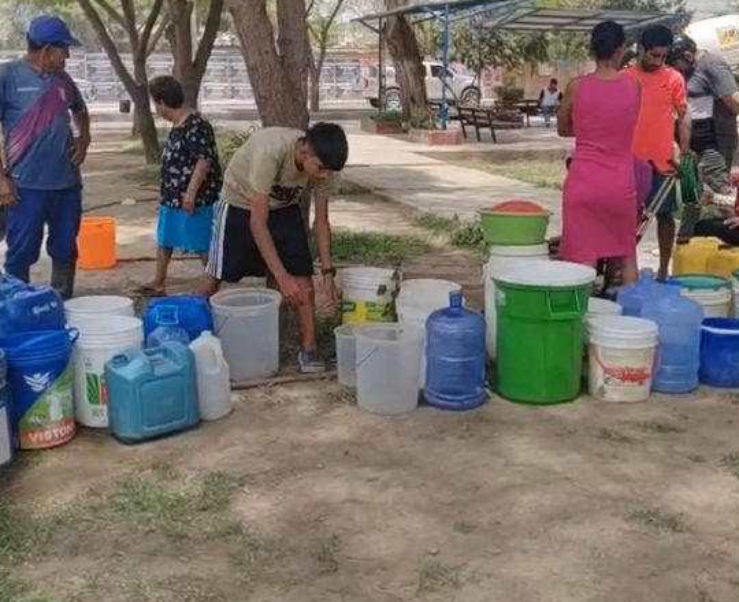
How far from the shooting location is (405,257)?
871 cm

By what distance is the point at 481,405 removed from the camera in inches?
196

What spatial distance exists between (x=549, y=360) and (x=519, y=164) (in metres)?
12.7

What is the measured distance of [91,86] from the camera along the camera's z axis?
41059 mm

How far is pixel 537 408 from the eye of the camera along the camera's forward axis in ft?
16.3

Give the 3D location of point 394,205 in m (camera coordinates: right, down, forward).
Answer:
(0.29, -1.07, 12.15)

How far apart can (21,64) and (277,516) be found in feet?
10.9

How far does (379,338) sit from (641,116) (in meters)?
2.52

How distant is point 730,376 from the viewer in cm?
519

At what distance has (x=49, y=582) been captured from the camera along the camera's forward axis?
340 centimetres

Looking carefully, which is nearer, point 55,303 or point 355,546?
point 355,546

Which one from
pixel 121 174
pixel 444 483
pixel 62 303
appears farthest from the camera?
pixel 121 174

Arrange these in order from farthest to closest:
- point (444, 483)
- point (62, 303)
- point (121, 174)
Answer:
1. point (121, 174)
2. point (62, 303)
3. point (444, 483)

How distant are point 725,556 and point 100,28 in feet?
50.1

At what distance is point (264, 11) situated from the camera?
662cm

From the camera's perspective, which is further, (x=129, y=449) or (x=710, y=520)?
(x=129, y=449)

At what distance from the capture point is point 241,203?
5.51m

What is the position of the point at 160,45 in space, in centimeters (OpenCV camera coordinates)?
(-873, -1069, 4557)

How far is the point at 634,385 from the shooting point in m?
4.96

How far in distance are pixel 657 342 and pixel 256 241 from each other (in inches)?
76.2

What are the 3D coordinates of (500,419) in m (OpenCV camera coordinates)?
(0.58, 0.53, 4.82)

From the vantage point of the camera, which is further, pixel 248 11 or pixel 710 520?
pixel 248 11

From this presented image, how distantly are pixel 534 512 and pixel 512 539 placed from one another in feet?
0.80
